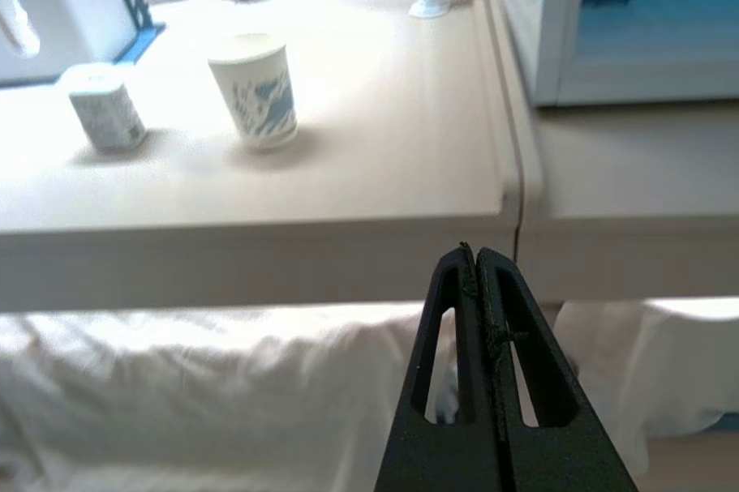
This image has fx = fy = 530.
What's the camera depth reading for the white cloth @ (x=189, y=410)?
=> ~0.761 metres
What's the camera depth reading for the cup @ (x=247, y=55)?
=> ~0.426 metres
What's the grasp width for the cup @ (x=247, y=55)?
=> ~0.057 metres
Determine the length of the cup @ (x=247, y=55).
=> ~0.096 metres
what's the real distance the white cloth @ (x=189, y=410) to the cup @ (x=247, y=55)
=> ~0.532 metres
